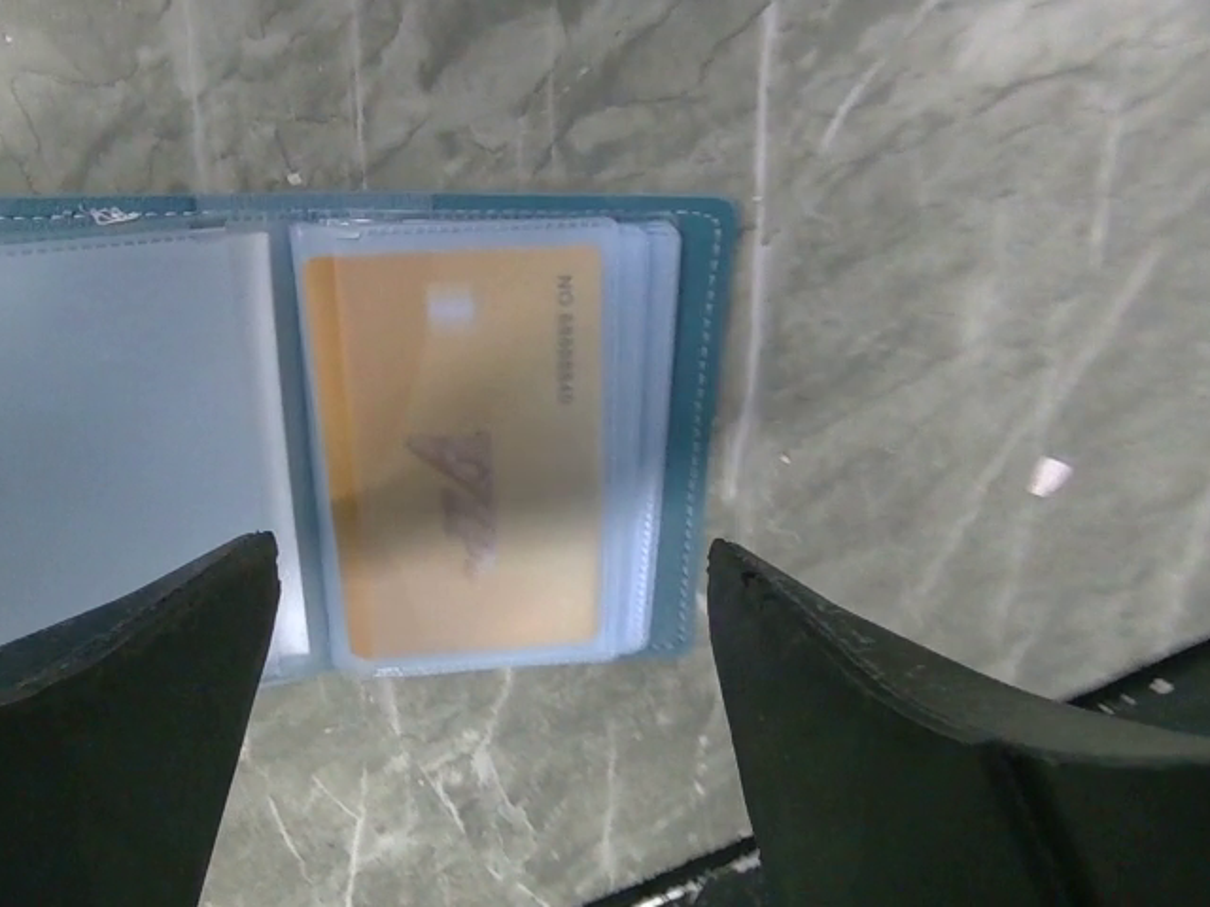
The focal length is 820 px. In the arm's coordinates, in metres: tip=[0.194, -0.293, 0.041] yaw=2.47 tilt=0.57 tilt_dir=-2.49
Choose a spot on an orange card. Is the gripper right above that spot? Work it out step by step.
Orange card: at (471, 454)
Spot straight below the gripper: (480, 515)
Gap right in the picture: about -0.002 m
Gap up in the picture: about 0.014 m
Picture right, in the arm's axes = (cos(yaw), sin(yaw)) = (cos(2.47), sin(2.47)) = (-0.783, 0.622)
Picture up, in the arm's axes = (-sin(yaw), cos(yaw)) = (-0.622, -0.783)
Move = gap right * picture right + gap up * picture up = -0.002 * (-0.783, 0.622) + 0.014 * (-0.622, -0.783) = (-0.007, -0.012) m
New position = tip + move = (0.194, -0.293) + (-0.007, -0.012) = (0.187, -0.305) m
Distance to move = sqrt((-0.007)^2 + (-0.012)^2) = 0.014 m
Lined up (within 0.02 m)? 0.014 < 0.02, so yes
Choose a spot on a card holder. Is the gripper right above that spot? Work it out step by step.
Card holder: at (273, 416)
Spot straight below the gripper: (480, 515)
Gap right in the picture: about -0.039 m
Gap up in the picture: about 0.022 m
Picture right, in the arm's axes = (cos(yaw), sin(yaw)) = (cos(2.47), sin(2.47)) = (-0.783, 0.622)
Picture up, in the arm's axes = (-sin(yaw), cos(yaw)) = (-0.622, -0.783)
Move = gap right * picture right + gap up * picture up = -0.039 * (-0.783, 0.622) + 0.022 * (-0.622, -0.783) = (0.017, -0.041) m
New position = tip + move = (0.194, -0.293) + (0.017, -0.041) = (0.211, -0.334) m
Distance to move = sqrt(0.017^2 + (-0.041)^2) = 0.044 m
Lined up (within 0.02 m)? 0.044 >= 0.02, so no
